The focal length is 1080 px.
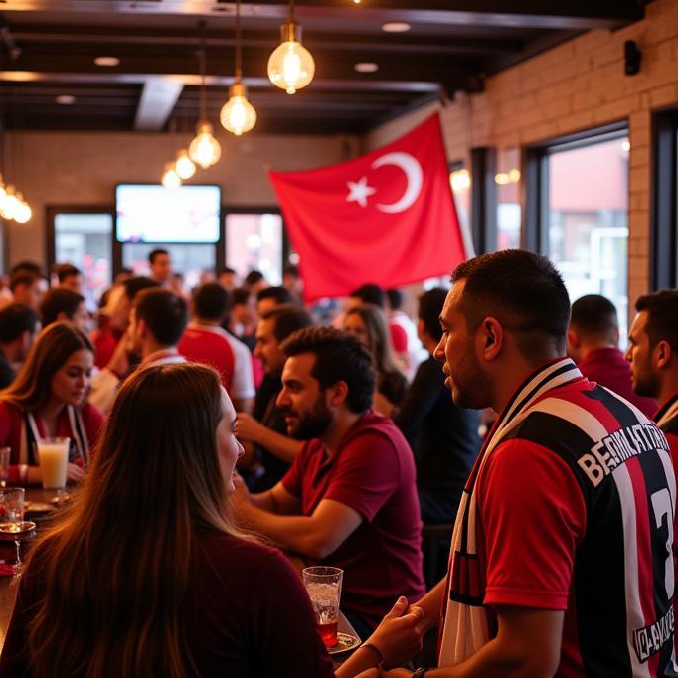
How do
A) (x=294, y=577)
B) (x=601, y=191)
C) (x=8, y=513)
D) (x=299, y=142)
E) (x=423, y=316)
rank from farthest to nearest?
1. (x=299, y=142)
2. (x=601, y=191)
3. (x=423, y=316)
4. (x=8, y=513)
5. (x=294, y=577)

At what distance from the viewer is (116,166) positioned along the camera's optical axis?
47.2 feet

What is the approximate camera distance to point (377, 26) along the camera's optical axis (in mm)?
8233

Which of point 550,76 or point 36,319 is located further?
point 550,76

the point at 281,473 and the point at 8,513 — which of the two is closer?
the point at 8,513

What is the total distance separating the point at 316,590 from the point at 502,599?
2.02 ft

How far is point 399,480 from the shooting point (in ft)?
10.1

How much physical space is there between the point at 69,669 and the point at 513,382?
3.05ft

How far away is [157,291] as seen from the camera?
4945 millimetres

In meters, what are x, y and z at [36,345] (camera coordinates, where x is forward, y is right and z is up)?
(4.03, -1.14, -0.02)

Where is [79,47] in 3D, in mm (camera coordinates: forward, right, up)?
(9231, -2208, 2472)

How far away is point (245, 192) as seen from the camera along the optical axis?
14.7 m

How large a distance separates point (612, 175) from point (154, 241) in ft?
26.9

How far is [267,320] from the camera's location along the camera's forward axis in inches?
215

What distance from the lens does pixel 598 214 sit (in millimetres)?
7942

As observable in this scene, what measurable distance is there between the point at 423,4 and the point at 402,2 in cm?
14

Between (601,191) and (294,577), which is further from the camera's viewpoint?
(601,191)

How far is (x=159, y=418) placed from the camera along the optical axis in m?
1.67

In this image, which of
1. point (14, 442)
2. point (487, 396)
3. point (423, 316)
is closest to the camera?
point (487, 396)

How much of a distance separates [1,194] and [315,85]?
342 centimetres

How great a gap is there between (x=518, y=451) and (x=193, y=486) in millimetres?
553

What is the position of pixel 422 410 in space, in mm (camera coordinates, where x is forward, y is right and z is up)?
(4686, 359, -309)

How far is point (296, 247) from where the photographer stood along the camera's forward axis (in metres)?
7.71
